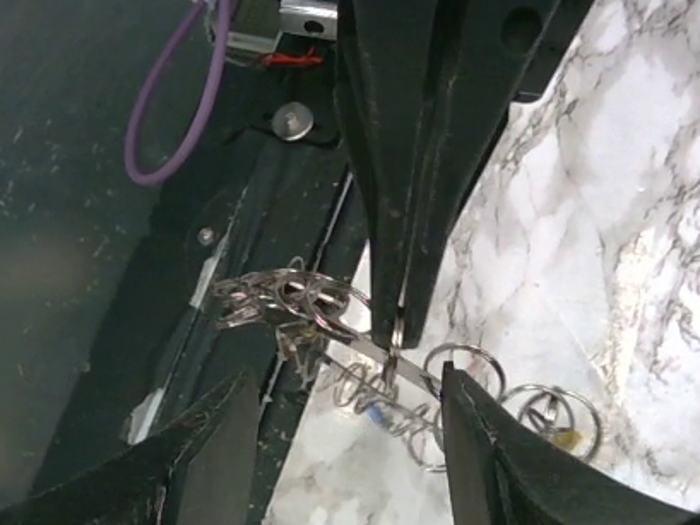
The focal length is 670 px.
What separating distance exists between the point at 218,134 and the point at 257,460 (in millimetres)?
233

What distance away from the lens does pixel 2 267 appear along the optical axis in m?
0.491

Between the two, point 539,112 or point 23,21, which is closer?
point 539,112

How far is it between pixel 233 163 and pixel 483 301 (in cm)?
20.1

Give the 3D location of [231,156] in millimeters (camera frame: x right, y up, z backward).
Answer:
(-83, 75, -485)

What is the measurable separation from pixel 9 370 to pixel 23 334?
0.085 ft

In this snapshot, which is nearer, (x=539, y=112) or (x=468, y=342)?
(x=468, y=342)

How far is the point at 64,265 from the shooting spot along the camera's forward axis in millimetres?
482

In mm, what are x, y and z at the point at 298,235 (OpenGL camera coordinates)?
(-34, 18, -458)

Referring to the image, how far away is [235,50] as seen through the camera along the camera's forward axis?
50.9 cm

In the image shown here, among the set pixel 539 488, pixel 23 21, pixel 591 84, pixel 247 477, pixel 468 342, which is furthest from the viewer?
pixel 23 21

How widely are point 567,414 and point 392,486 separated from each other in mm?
111

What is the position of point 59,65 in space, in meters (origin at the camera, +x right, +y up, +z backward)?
(-0.230, 0.155, -0.546)

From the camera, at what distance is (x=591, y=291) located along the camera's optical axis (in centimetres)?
40.6

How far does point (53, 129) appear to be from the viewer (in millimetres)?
525

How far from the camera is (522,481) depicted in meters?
0.082

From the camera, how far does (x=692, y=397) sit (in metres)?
0.373

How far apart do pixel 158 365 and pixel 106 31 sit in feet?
0.918

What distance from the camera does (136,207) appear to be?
486 mm

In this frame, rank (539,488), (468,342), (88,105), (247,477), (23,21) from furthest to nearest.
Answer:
(23,21)
(88,105)
(468,342)
(247,477)
(539,488)

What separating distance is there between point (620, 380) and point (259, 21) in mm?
358

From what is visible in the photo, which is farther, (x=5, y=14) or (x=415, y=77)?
(x=5, y=14)

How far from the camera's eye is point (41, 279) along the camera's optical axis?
1.580 ft
